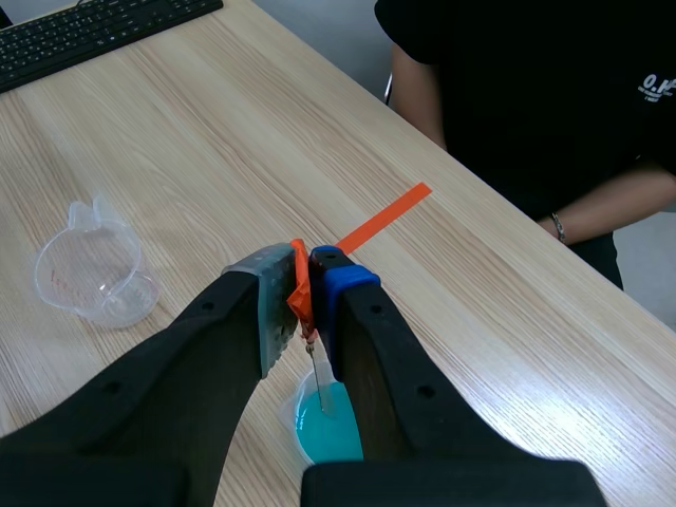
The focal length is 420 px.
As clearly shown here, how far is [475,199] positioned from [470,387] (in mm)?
235

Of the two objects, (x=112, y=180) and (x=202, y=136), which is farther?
(x=202, y=136)

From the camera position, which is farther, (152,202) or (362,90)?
(362,90)

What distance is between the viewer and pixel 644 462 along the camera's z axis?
384 mm

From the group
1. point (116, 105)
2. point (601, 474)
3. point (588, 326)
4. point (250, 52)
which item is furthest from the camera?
point (250, 52)

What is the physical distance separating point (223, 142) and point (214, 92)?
102mm

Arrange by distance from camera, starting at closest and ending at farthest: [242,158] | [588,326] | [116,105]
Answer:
[588,326] → [242,158] → [116,105]

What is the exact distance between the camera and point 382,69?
978mm

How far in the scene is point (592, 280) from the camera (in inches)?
18.65

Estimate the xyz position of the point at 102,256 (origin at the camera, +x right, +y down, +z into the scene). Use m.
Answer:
(-0.274, 0.006, 0.465)

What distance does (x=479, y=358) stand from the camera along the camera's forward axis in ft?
1.403

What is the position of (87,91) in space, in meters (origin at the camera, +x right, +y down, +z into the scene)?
(-0.378, -0.235, 0.600)

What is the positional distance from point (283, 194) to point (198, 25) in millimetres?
383

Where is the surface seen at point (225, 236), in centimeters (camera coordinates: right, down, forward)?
(-14.1, -1.8, 49.0)

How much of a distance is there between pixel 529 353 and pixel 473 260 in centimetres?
11.8

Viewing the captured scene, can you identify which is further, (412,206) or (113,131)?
(113,131)

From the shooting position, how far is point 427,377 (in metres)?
0.069

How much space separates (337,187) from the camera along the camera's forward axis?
528mm

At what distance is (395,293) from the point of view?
1.512ft

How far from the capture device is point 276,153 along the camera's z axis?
0.554 m

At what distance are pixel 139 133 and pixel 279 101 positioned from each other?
0.650 ft

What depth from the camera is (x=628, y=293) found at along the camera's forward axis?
1313 millimetres

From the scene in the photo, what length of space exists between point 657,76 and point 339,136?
38.1 centimetres
